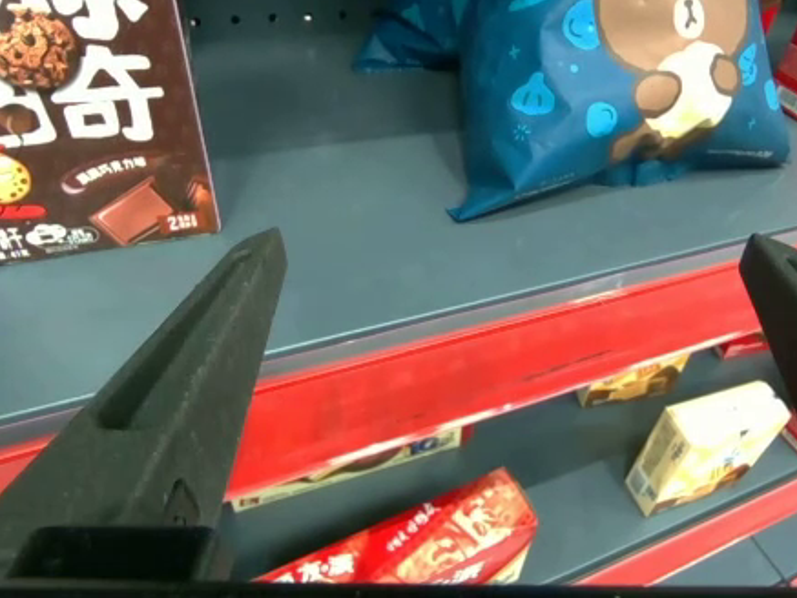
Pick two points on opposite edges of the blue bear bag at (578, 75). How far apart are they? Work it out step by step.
Actual span ≈ 15.0 cm
Endpoints: (462, 80), (768, 68)
Span in pixels = √((768 - 462)² + (80 - 68)²) = 306 px
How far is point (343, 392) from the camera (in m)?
0.211
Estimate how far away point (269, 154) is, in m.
0.309
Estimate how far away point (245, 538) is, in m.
0.571
